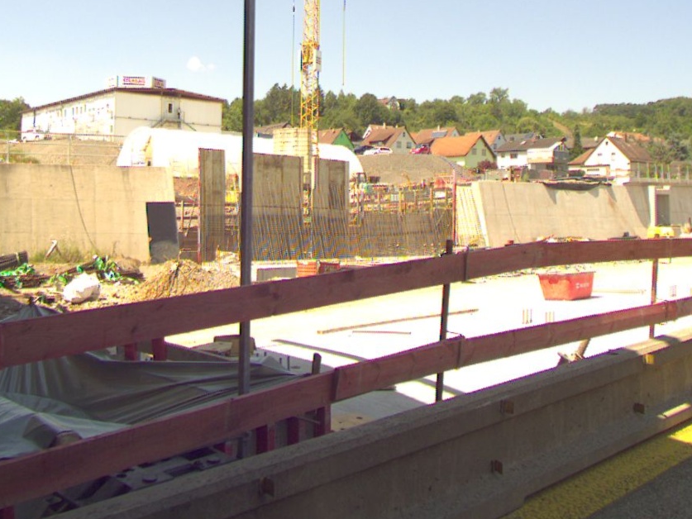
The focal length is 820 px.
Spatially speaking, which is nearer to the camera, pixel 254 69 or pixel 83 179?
pixel 254 69

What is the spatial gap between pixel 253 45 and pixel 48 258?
90.2 feet

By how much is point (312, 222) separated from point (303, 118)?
2198 centimetres

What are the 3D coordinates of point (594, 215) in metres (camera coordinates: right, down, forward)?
(16.90, -3.12, 60.23)

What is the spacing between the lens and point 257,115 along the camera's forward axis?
3.81 m

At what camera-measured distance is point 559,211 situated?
186 feet

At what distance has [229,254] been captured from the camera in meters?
36.7

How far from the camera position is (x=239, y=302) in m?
21.0

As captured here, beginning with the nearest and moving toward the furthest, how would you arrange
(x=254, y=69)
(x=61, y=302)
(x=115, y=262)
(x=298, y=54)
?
(x=254, y=69) < (x=61, y=302) < (x=115, y=262) < (x=298, y=54)

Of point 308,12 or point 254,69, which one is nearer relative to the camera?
point 254,69

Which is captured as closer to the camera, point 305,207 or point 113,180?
point 113,180

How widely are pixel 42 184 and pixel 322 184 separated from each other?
52.7 feet

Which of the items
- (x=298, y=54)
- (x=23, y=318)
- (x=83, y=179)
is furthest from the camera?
(x=298, y=54)

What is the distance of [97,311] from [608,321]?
12259 mm

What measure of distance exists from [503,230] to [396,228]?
6.58m

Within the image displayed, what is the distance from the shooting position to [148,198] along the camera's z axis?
3223 cm

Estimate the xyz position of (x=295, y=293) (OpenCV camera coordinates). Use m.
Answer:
(-1.42, 0.90, 22.83)

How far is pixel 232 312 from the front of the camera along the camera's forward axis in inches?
763

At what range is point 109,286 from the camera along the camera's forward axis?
24.7 m

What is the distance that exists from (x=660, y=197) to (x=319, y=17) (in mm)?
29454

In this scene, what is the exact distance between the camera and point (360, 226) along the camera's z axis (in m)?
47.1

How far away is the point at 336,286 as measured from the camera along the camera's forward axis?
84.8 feet

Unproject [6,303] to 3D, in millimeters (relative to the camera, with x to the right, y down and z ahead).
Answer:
(-9052, 1187, 21096)
